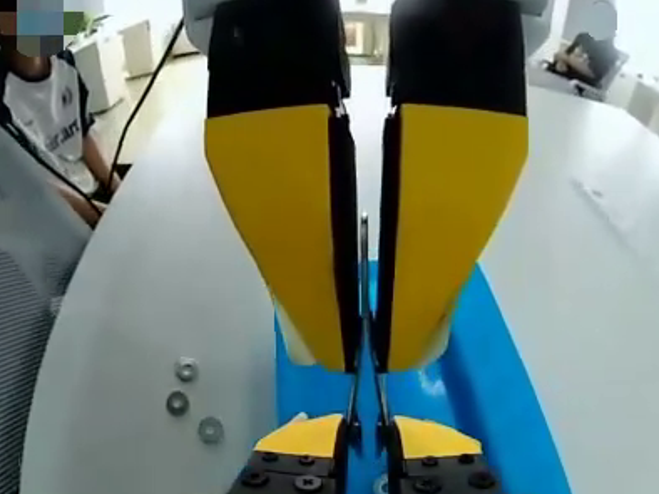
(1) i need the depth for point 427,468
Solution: roughly 7.1 centimetres
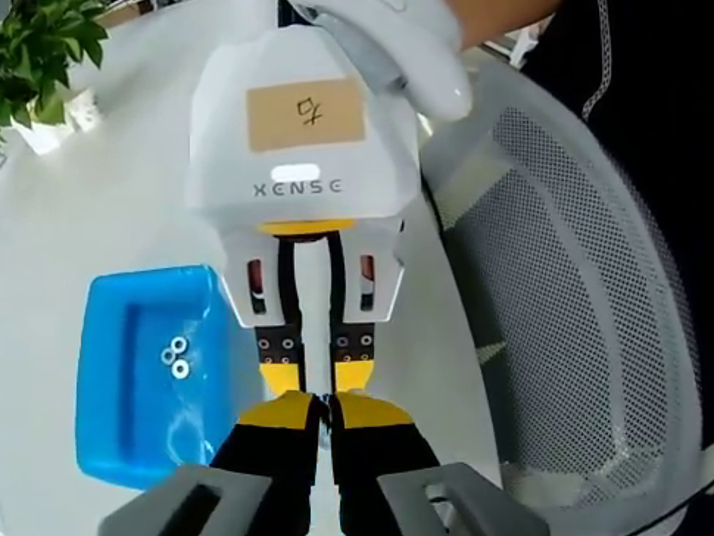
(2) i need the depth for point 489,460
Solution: roughly 20.4 centimetres
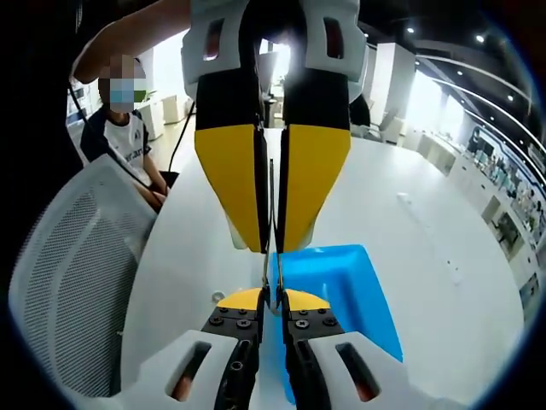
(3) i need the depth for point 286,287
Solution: roughly 21.7 centimetres
